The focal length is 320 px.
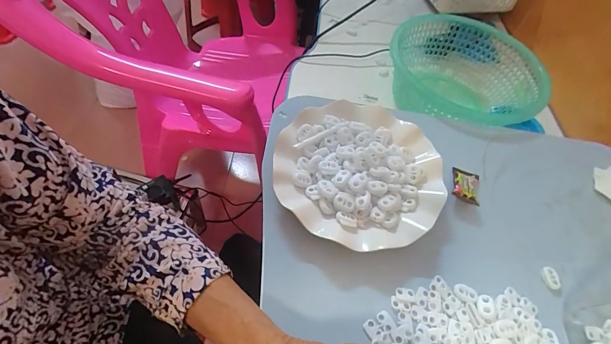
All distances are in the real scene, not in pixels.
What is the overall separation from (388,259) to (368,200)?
0.060m

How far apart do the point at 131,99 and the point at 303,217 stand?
4.453 feet

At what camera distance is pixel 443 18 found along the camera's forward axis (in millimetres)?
556

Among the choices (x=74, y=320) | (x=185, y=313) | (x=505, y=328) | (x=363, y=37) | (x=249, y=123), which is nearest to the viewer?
(x=185, y=313)

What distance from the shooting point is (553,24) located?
65.8cm

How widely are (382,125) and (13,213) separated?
0.348 m

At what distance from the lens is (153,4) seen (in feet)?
2.828

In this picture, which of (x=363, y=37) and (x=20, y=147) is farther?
(x=363, y=37)

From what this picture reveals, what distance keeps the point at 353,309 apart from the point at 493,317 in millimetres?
129

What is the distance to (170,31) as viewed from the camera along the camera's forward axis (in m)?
0.915

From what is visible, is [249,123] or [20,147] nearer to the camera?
[20,147]

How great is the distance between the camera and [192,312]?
0.845ft

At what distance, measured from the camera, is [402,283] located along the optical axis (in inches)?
12.02

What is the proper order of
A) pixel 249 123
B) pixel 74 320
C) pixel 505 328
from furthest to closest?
pixel 249 123 > pixel 74 320 > pixel 505 328

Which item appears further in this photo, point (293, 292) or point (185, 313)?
point (293, 292)

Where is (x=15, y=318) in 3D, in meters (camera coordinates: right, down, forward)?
(-0.206, 0.104, 0.230)

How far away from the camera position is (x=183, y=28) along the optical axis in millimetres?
1386

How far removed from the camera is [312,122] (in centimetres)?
37.8

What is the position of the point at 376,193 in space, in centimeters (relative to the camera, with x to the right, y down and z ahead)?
(7.2, 2.2, 33.2)

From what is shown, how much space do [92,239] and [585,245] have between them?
50.0 cm

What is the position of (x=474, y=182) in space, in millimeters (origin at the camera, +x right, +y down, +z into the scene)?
(196, 12, 376)

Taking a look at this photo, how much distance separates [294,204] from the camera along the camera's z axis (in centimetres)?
31.6

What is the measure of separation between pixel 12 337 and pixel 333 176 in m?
0.283
